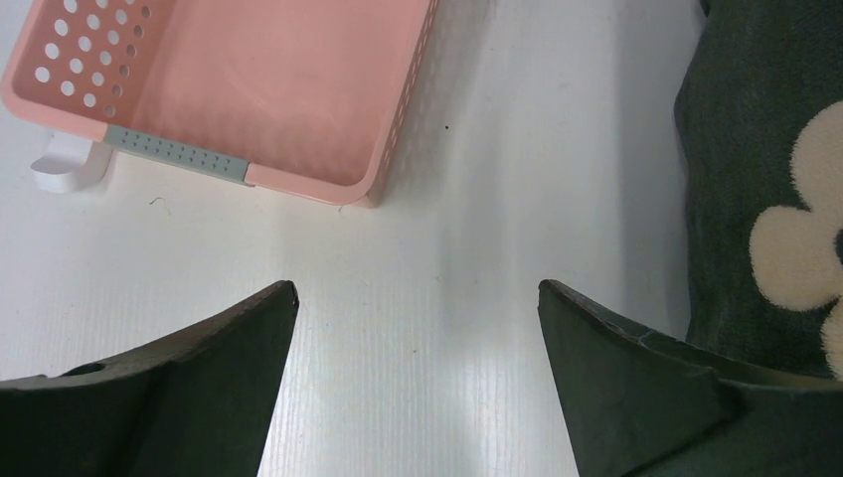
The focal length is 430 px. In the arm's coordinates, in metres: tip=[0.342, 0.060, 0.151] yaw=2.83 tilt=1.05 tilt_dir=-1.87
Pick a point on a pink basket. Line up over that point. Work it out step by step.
Pink basket: at (250, 91)
Spot straight below the gripper: (421, 298)
Error right in the picture ≈ -0.124 m
Error up in the picture ≈ 0.146 m
Picture right, in the arm's axes = (cos(yaw), sin(yaw)) = (cos(2.83), sin(2.83)) = (-0.952, 0.307)
Picture up, in the arm's axes = (-sin(yaw), cos(yaw)) = (-0.307, -0.952)
Move = error right × picture right + error up × picture up = -0.124 × (-0.952, 0.307) + 0.146 × (-0.307, -0.952) = (0.073, -0.177) m
Target = tip + move = (0.342, 0.060) + (0.073, -0.177) = (0.415, -0.117) m
Distance to move = √(0.073² + (-0.177)²) = 0.191 m
Lined up already (within 0.02 m)? 0.191 ≥ 0.02, so no
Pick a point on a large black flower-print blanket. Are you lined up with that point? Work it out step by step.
Large black flower-print blanket: at (759, 101)
Spot straight below the gripper: (421, 298)
Error right in the picture ≈ 0.146 m
Error up in the picture ≈ 0.079 m
Picture right, in the arm's axes = (cos(yaw), sin(yaw)) = (cos(2.83), sin(2.83)) = (-0.952, 0.307)
Picture up, in the arm's axes = (-sin(yaw), cos(yaw)) = (-0.307, -0.952)
Move = error right × picture right + error up × picture up = 0.146 × (-0.952, 0.307) + 0.079 × (-0.307, -0.952) = (-0.163, -0.030) m
Target = tip + move = (0.342, 0.060) + (-0.163, -0.030) = (0.179, 0.030) m
Distance to move = √((-0.163)² + (-0.030)²) = 0.166 m
Lined up (within 0.02 m)? 0.166 ≥ 0.02, so no
